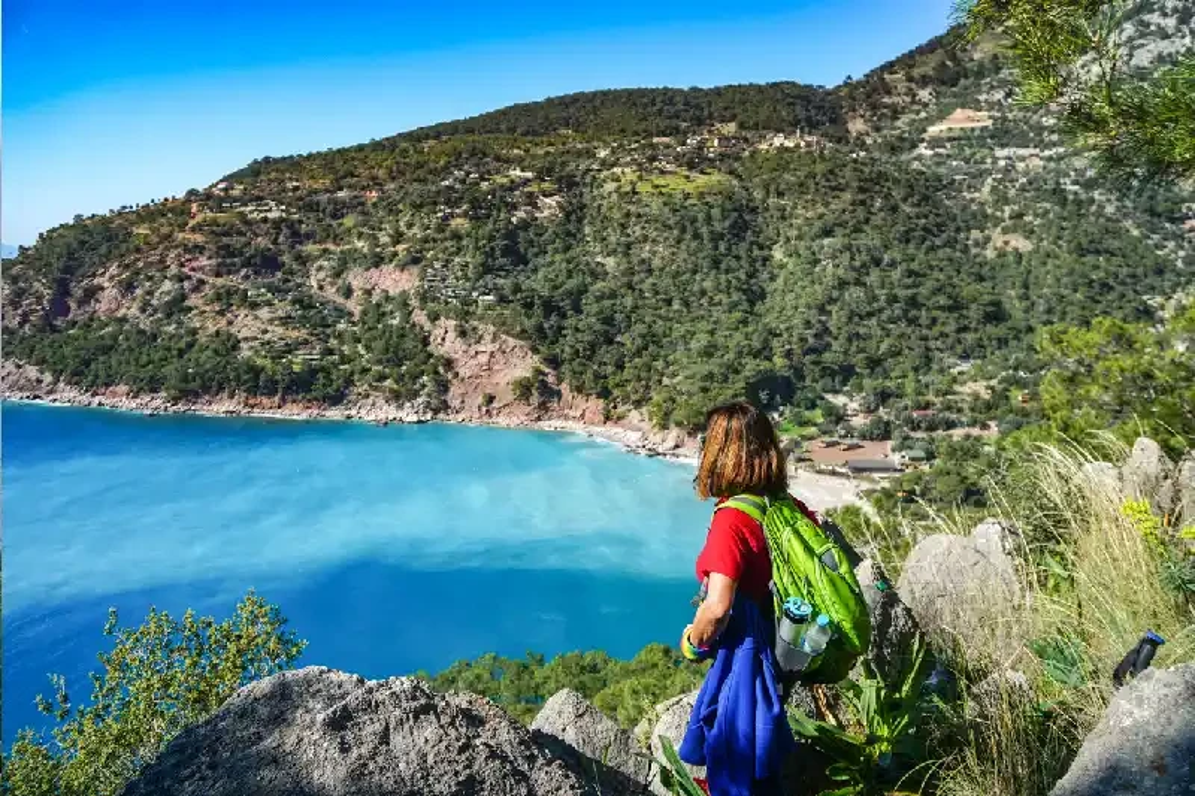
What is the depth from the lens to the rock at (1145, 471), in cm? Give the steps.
Edges: (1155, 440), (1155, 513)
Real span parallel to the image plane ≈ 26.4 cm
Span in the image = 513 - 440 = 73 px
Focal length ≈ 800 px
Distance from the camera = focal length × real span / span in the image = 800 × 26.4 / 73 = 289.3 cm
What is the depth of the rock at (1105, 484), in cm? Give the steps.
Edges: (1109, 462), (1109, 500)
Real span parallel to the image plane ≈ 12.0 cm
Span in the image = 500 - 462 = 38 px
Distance from the camera = focal length × real span / span in the image = 800 × 12.0 / 38 = 252.6 cm
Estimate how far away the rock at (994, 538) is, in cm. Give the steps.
Edges: (970, 536), (1019, 536)
Real span parallel to the image plane ≈ 16.3 cm
Span in the image = 1019 - 970 = 49 px
Distance from the camera = focal length × real span / span in the image = 800 × 16.3 / 49 = 266.1 cm
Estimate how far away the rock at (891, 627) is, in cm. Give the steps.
Edges: (879, 563), (891, 682)
Real span parallel to the image plane ≈ 32.2 cm
Span in the image = √((891 - 879)² + (682 - 563)²) = 120 px
Distance from the camera = focal length × real span / span in the image = 800 × 32.2 / 120 = 214.7 cm
